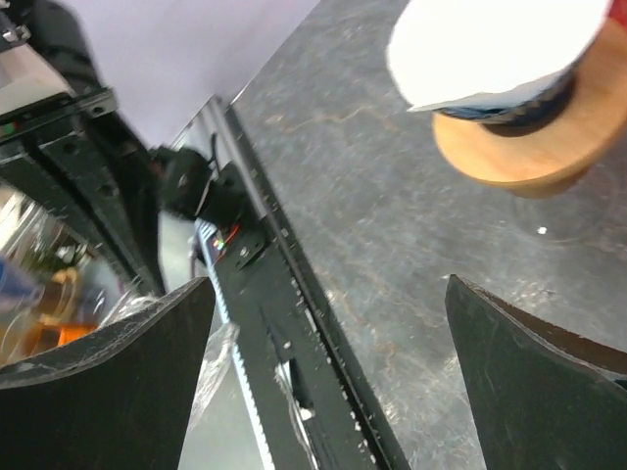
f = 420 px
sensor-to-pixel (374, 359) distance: 42.2cm
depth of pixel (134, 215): 27.5cm
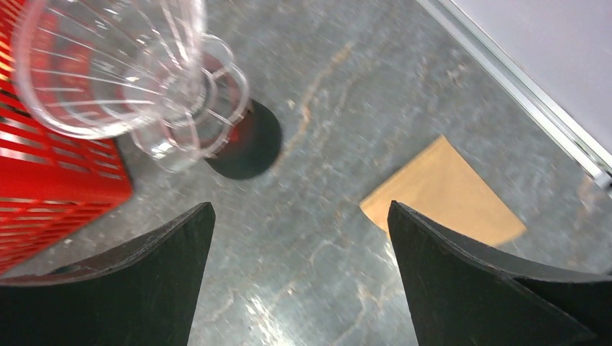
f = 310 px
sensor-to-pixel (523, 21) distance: 31.4cm
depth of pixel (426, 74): 33.9cm
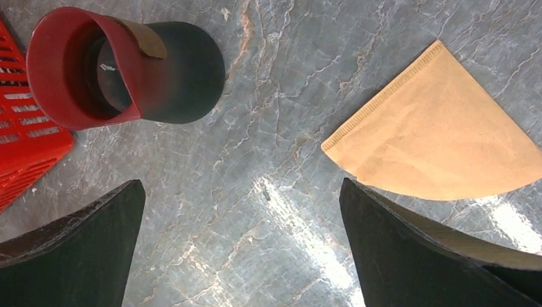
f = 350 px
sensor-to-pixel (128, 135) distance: 35.1cm
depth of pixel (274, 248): 32.9cm
